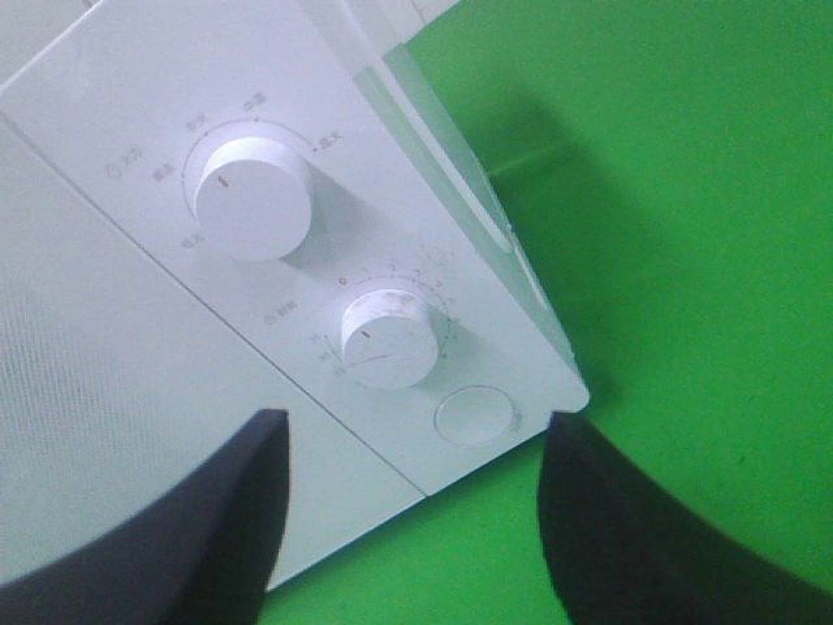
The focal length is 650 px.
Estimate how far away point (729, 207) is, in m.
0.348
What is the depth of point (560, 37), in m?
0.620
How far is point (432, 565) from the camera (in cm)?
30.4
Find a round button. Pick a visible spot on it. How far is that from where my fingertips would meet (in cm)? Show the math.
Where the fingertips would meet: at (418, 459), depth ~ 12.0 cm
Round button: at (253, 198), depth ~ 20.6 cm
Ahead = object depth - fingertip depth = 20.6 - 12.0 = 8.6 cm
Right of the fingertips ~ -5.2 cm
Down from the fingertips ~ -6.0 cm
Distance = sqrt(ahead**2 + right**2 + down**2) = sqrt(8.6**2 + (-5.2)**2 + (-6.0)**2) = 11.7 cm
